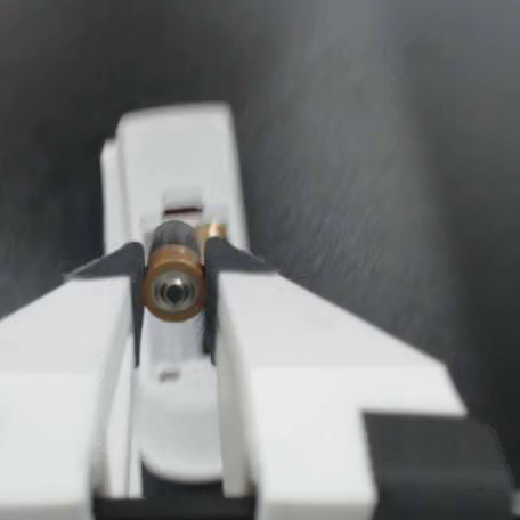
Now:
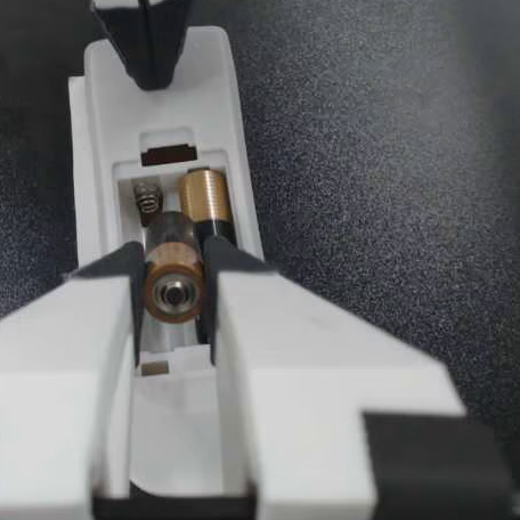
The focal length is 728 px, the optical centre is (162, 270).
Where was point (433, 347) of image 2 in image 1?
hidden
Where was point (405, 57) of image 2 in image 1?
[368, 137]
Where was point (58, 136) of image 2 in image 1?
[94, 194]
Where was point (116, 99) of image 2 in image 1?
[143, 168]
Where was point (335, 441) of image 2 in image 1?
on the gripper
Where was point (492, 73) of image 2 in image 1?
[436, 151]
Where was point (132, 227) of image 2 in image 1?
hidden
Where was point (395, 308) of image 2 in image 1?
hidden
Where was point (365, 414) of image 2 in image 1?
on the gripper
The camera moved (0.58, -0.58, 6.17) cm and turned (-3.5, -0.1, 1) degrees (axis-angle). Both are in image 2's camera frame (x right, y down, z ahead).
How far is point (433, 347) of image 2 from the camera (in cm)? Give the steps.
Match in image 1: hidden, so can't triangulate
Estimated depth ≈ 20.4 cm
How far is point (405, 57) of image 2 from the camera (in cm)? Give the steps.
Match in image 1: (368, 137)
Lens distortion: small
Corrected for the turn = (368, 137) rotated by (3.5, 0.1, -1) degrees = (369, 87)
Parallax in x = 369 - 405 = -36 px
Pixels from centre = 369 - 162 = 207 px
Depth = (focal length · move right - pixels from centre · move ahead) / parallax = (728 · 0.58 - 207 · 6.17) / (-36) = (422.24 - 1277.19) / (-36) = -854.95 / (-36) = 23.7 cm
